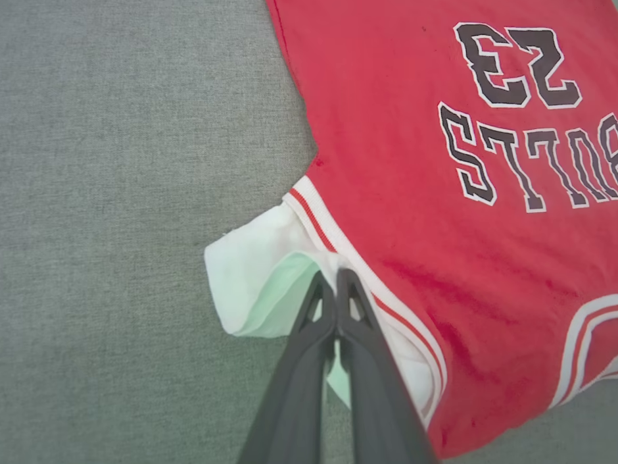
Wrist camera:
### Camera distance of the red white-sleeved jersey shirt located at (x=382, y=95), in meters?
It's roughly 0.193 meters from the lens.

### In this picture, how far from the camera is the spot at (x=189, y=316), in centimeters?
16.0 centimeters from the camera.

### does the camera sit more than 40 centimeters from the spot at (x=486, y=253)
no

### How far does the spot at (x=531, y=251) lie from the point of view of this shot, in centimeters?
The depth is 17.3 centimeters.

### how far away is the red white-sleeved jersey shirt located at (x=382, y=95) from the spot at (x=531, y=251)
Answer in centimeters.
Roughly 12.7 centimeters.

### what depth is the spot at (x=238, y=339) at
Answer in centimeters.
15.9 centimeters, roughly.

